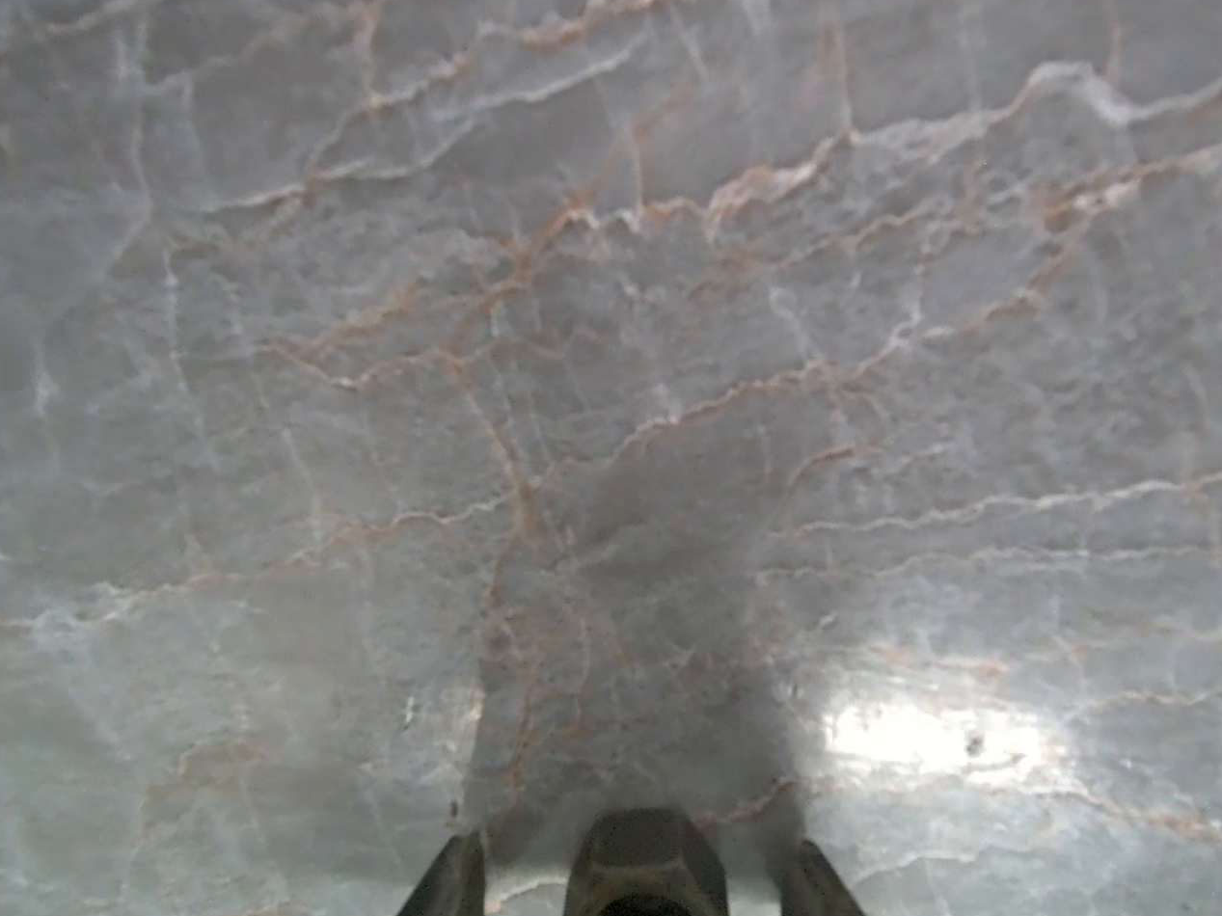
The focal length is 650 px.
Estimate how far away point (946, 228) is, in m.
0.07
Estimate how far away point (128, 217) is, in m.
0.07
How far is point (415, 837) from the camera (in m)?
0.09
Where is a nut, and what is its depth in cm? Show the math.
Pixel: (643, 902)
Opposite edges: (565, 902), (726, 902)
Size in the image = 726 - 565 = 161 px
Physical size ≈ 2.1 cm
Depth = focal length * physical size / size in the image = 650 * 2.1 / 161 = 8.5 cm
